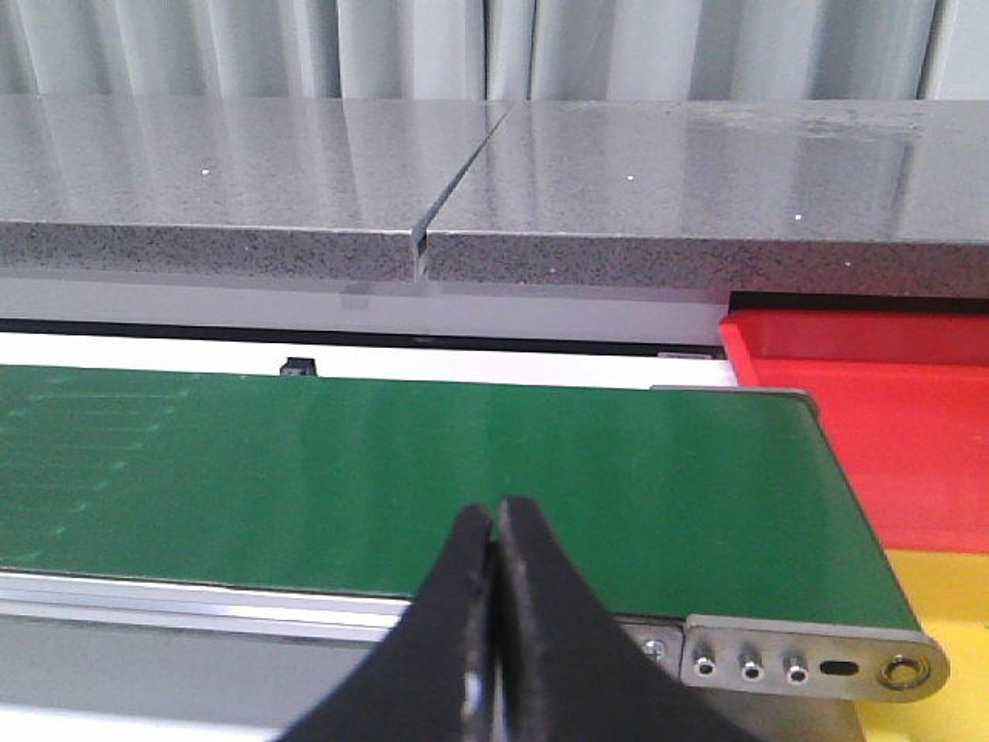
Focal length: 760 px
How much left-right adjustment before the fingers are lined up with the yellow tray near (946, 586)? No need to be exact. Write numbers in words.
nineteen centimetres to the right
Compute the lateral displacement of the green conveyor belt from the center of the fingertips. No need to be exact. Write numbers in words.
seven centimetres to the right
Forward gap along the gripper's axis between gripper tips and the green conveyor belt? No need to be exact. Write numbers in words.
sixteen centimetres
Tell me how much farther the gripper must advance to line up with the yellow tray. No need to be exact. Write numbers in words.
eighteen centimetres
